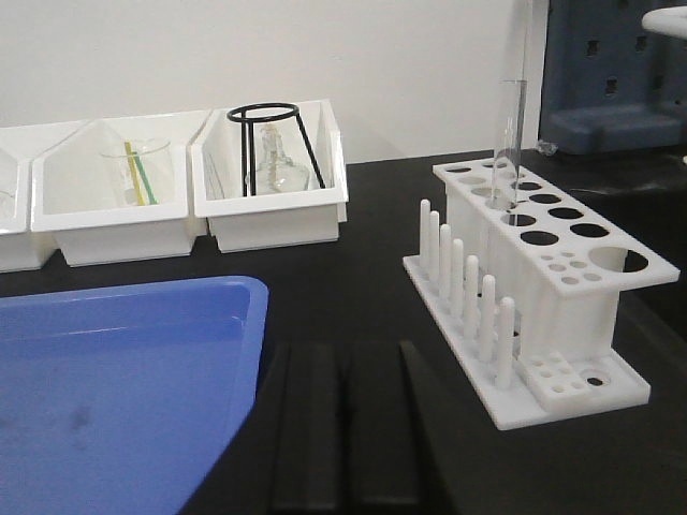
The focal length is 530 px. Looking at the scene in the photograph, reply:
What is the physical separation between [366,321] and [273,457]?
0.369 meters

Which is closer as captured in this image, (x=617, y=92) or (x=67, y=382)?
(x=67, y=382)

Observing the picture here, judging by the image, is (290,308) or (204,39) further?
(204,39)

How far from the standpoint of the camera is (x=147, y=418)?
0.357m

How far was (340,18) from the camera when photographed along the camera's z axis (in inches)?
29.20

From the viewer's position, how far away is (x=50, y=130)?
719mm

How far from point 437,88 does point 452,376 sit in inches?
20.90

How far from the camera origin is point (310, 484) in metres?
0.070

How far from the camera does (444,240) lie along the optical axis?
424mm

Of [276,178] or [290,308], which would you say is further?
[276,178]

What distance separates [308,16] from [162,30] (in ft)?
0.655

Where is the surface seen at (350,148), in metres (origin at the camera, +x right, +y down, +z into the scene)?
(0.008, -0.142, 0.822)

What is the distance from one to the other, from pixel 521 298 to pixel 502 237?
4.2cm

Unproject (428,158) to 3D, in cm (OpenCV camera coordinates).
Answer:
(13.0, -12.8, 82.5)

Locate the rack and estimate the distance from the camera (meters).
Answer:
(537,289), 0.335 meters

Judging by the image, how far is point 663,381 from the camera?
354 millimetres

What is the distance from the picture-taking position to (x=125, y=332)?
44.8 cm

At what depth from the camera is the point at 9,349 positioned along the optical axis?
440 mm
